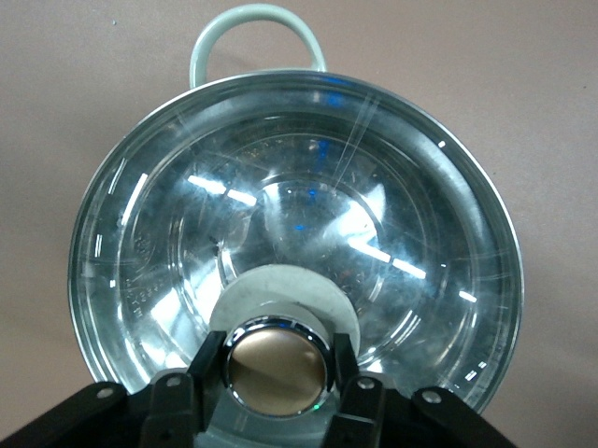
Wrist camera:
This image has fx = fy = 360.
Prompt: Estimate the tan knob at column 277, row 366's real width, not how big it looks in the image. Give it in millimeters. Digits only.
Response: 37

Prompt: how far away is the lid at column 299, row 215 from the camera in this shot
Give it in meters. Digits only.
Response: 0.26

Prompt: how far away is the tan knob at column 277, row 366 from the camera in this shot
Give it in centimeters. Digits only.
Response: 14

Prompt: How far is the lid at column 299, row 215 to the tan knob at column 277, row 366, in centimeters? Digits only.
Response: 14

